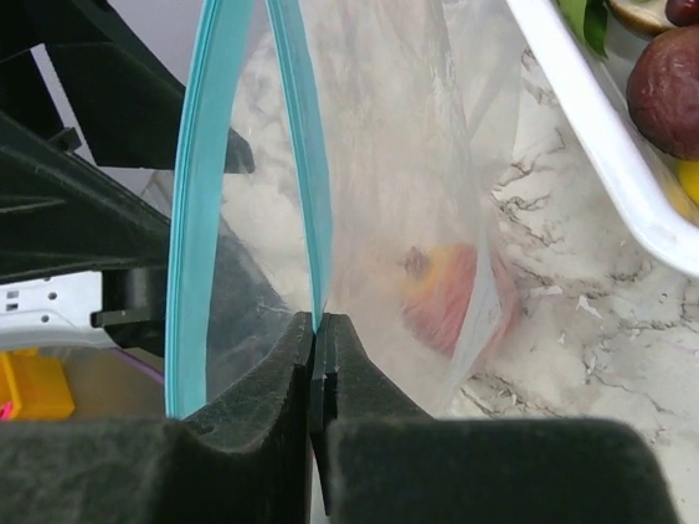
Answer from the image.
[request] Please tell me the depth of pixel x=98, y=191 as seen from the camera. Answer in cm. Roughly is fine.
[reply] 15 cm.
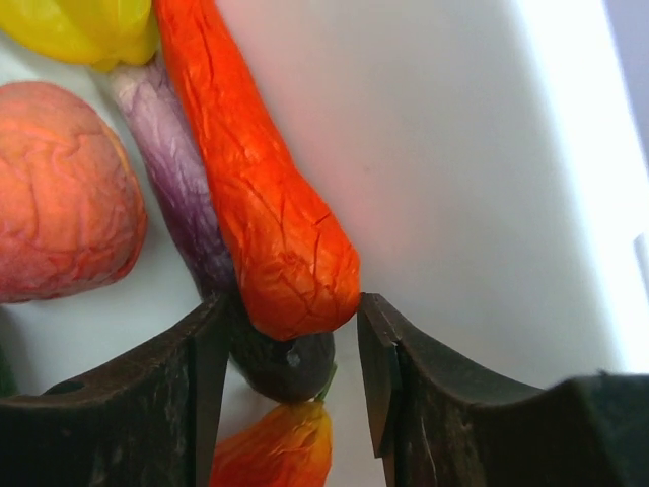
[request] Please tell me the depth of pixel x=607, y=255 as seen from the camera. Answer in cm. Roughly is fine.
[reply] 8 cm.
